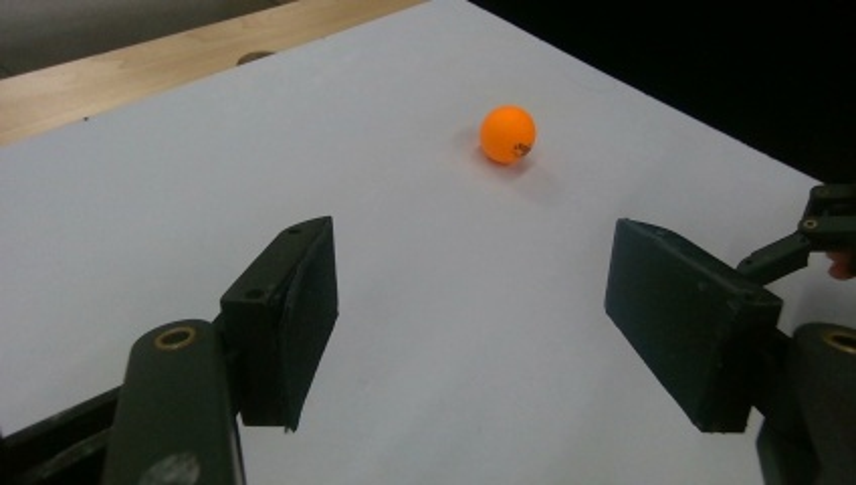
(1) For the orange ball located at (507, 136), is its width over 0.07 meters? (Y/N)
Solution: N.
